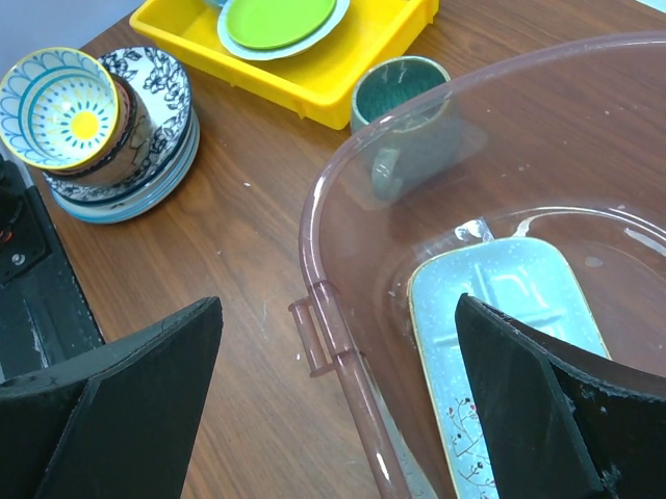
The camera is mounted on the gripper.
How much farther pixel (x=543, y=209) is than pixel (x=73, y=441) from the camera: 31.7 cm.
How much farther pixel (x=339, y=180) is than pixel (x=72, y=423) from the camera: 19.7 cm.
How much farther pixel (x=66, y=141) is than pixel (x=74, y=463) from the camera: 36.9 cm.
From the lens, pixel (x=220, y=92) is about 55.2 cm away.
